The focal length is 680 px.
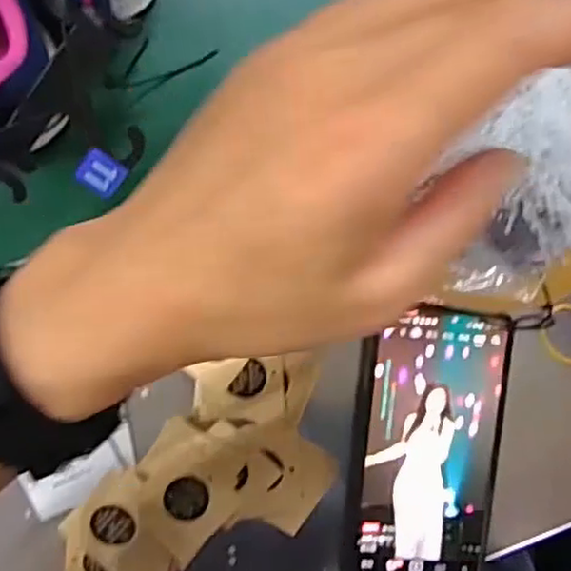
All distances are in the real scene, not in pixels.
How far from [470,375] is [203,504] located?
0.154 m

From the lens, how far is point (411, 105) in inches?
5.55

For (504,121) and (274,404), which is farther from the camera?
(274,404)

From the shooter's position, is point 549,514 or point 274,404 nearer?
point 274,404

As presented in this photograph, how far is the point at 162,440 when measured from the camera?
0.344 meters

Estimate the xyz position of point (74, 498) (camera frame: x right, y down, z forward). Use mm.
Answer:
(-108, 110, 345)

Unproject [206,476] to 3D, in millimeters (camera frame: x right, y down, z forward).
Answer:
(-41, 99, 346)

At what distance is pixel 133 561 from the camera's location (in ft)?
1.131

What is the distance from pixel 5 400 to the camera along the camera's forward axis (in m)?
0.169

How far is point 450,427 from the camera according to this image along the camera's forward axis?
35.4 cm

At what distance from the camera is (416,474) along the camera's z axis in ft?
1.158

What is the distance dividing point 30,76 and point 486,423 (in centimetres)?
28.1

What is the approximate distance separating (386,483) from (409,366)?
63mm

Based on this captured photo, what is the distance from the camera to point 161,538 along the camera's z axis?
13.48 inches

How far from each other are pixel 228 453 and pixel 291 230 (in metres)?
0.225

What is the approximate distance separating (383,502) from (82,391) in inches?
8.93

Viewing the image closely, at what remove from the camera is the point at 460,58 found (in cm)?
14.2

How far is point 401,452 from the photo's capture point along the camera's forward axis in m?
0.352

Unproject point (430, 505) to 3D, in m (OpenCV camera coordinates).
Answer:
(0.077, 0.118, 0.355)

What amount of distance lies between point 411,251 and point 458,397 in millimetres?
209

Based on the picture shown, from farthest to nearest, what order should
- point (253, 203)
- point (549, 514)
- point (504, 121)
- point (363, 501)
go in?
point (549, 514) → point (363, 501) → point (504, 121) → point (253, 203)

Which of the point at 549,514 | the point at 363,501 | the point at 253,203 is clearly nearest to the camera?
the point at 253,203

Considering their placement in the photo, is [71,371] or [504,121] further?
[504,121]
